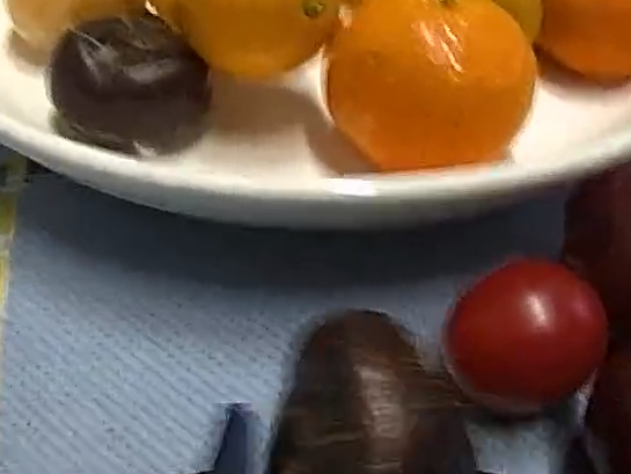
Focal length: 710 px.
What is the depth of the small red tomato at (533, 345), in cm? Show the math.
Physical size ≈ 2.7 cm
Opposite edges: (479, 280), (573, 393)
Apparent size = sqrt((573 - 479)^2 + (393 - 280)^2) = 147 px
Distance from the camera = focal length * physical size / apparent size = 710 * 2.7 / 147 = 13.0 cm
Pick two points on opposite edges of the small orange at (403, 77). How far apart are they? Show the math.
Physical size ≈ 4.7 cm
Opposite edges: (325, 77), (535, 77)
Apparent size = 535 - 325 = 210 px
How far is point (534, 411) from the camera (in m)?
0.13
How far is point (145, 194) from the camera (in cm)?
13.0
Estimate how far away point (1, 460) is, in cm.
12.4
